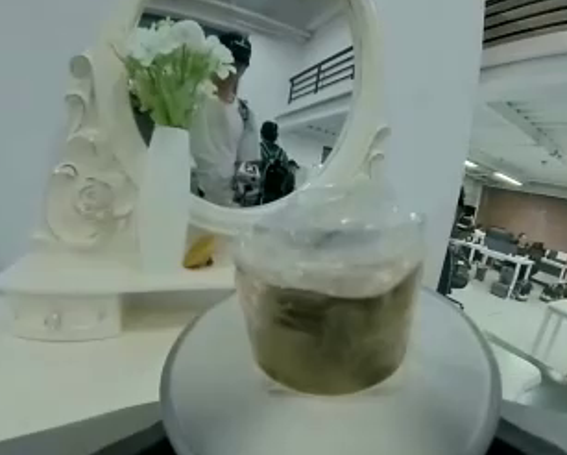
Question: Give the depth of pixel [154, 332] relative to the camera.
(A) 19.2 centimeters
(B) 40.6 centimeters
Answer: (B)

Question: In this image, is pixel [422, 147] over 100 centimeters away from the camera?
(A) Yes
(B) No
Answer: (B)

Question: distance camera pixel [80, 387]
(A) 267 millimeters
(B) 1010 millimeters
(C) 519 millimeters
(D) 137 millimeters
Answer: (A)

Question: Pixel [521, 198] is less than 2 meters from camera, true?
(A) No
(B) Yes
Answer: (A)

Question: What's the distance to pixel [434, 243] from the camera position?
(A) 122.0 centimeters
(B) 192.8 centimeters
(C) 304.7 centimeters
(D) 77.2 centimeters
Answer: (D)

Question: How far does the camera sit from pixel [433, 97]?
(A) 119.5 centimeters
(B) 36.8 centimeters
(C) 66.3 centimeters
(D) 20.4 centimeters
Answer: (C)

